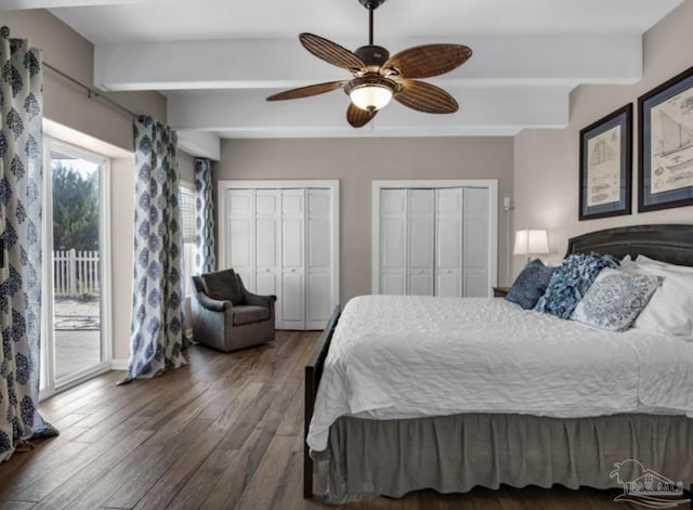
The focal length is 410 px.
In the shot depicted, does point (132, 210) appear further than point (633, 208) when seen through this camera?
Yes

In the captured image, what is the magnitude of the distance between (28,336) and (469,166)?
16.2 ft

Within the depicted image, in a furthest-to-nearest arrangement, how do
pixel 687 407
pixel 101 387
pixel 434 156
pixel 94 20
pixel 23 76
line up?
pixel 434 156 > pixel 101 387 > pixel 94 20 > pixel 23 76 > pixel 687 407

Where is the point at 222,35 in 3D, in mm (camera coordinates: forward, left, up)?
(3004, 902, 1599)

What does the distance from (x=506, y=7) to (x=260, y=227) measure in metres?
3.92

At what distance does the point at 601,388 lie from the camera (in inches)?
73.0

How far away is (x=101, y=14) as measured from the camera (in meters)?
2.76

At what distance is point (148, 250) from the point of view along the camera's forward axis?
12.4 feet

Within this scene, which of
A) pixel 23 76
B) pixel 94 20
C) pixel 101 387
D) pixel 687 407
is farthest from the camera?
pixel 101 387

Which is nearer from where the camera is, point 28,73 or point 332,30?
point 28,73

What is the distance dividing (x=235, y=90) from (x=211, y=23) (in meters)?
1.25

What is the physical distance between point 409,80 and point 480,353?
1552 millimetres

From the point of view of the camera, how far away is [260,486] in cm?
204

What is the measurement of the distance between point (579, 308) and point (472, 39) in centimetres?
202

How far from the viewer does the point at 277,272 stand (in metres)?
5.64

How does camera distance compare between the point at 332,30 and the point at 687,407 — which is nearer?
the point at 687,407

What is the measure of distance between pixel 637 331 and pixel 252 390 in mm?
2669

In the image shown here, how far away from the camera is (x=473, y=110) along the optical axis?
416cm

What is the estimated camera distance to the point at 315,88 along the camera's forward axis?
2.46 meters

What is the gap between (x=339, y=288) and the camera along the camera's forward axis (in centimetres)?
562

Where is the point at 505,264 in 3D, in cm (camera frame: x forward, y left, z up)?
(551, -212, -13)

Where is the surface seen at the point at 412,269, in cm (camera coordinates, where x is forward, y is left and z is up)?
(558, -89, -19)

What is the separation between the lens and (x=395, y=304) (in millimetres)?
3080
